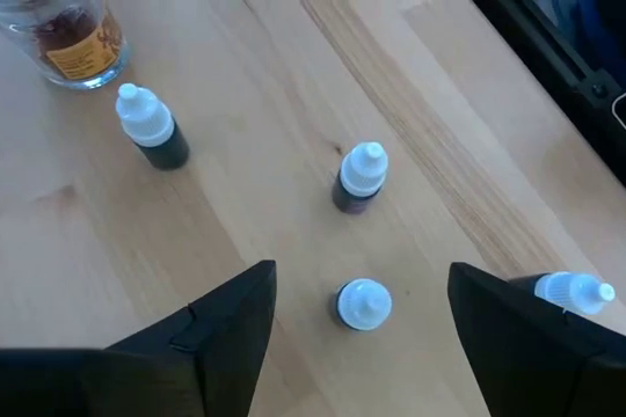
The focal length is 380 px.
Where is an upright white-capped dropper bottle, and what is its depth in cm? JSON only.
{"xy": [363, 304], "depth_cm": 12.2}
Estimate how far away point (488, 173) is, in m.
0.189
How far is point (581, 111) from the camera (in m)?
0.204
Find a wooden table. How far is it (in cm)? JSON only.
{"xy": [57, 232], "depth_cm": 15.7}
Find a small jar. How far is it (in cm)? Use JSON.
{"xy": [59, 37], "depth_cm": 14.7}
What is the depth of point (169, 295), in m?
0.155
